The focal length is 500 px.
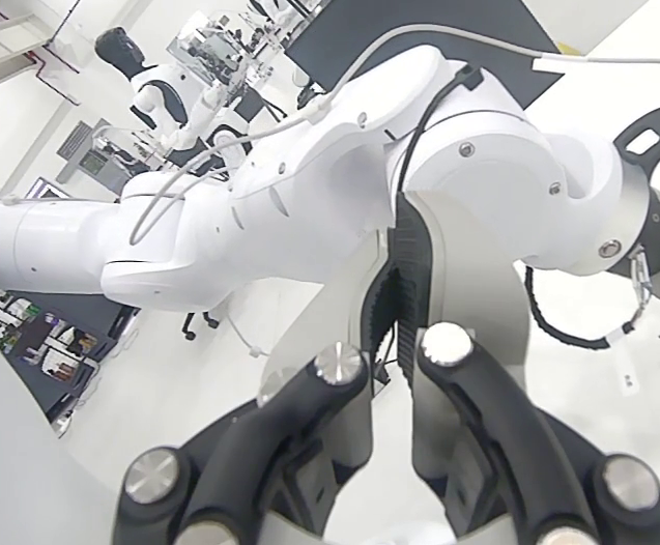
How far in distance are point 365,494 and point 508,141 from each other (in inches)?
17.89

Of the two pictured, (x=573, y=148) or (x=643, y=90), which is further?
(x=643, y=90)

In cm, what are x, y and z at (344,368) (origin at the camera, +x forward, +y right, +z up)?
(8.7, 0.4, -1.6)

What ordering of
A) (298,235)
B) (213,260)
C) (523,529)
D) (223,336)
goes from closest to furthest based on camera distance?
(523,529) → (298,235) → (213,260) → (223,336)

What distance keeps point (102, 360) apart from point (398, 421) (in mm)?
4330

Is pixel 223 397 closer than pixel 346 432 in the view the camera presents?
No

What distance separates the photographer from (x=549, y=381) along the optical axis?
1.481ft

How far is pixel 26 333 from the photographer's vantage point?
3.981m

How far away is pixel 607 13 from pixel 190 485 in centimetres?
247.4

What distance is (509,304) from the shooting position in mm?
95

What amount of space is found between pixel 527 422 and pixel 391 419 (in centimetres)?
52.8

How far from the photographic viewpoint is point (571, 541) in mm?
60

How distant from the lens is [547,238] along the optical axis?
227mm

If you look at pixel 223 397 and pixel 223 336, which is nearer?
pixel 223 397

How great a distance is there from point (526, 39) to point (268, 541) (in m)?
1.983

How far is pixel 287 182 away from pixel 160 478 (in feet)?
0.648

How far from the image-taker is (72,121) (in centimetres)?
601.0

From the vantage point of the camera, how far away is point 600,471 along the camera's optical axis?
0.230 feet

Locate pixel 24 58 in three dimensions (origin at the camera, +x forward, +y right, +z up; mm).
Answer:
(5801, -3519, 2491)

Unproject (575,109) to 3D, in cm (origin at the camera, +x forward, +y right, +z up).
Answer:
(63.9, 34.8, 22.7)

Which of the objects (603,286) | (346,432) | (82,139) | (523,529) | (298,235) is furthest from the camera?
(82,139)

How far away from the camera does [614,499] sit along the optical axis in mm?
67

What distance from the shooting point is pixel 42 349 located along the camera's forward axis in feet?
13.336
